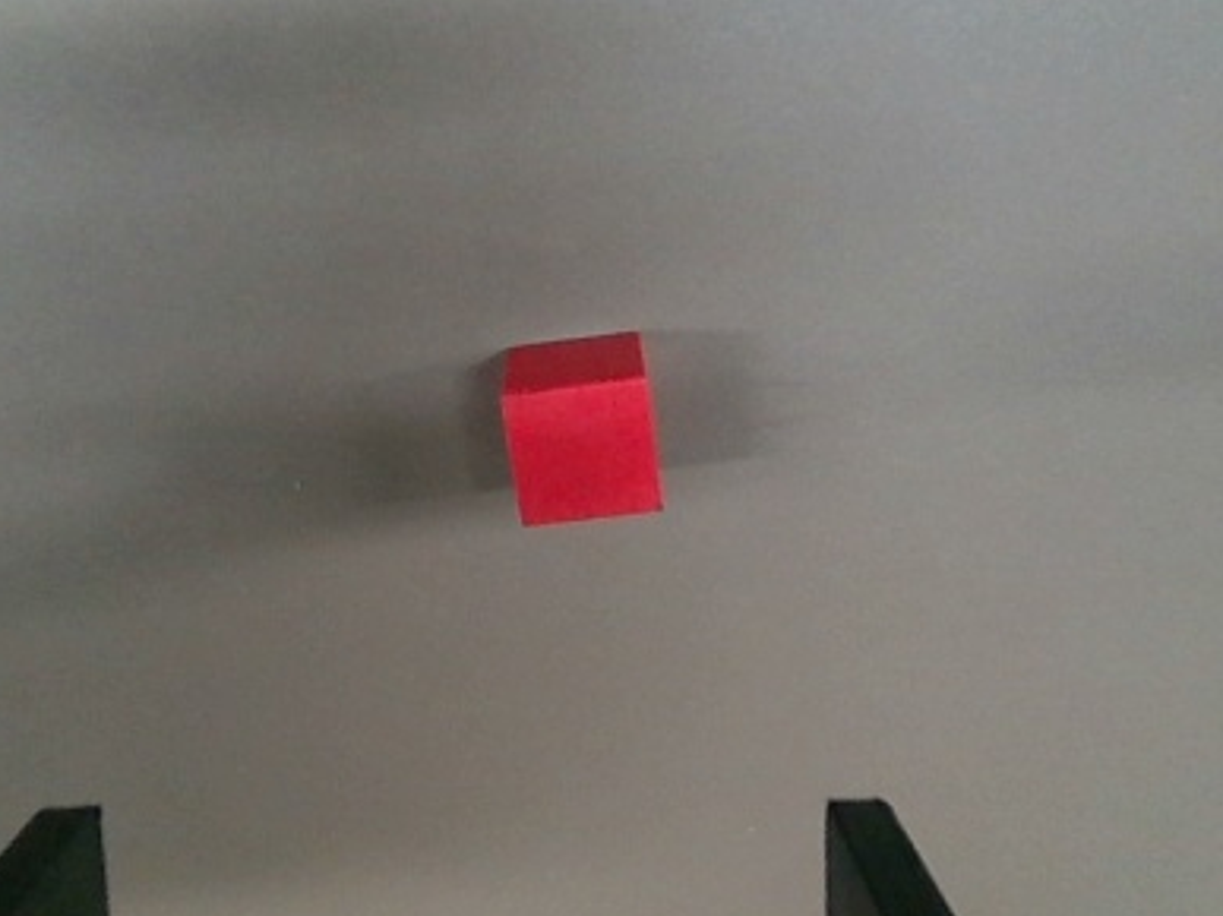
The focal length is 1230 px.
Give me the range from the camera to the small red cube. In cm, please. Just the number.
29.0

Give me the width of the small red cube, please. In cm, please. Just the number.
3.5

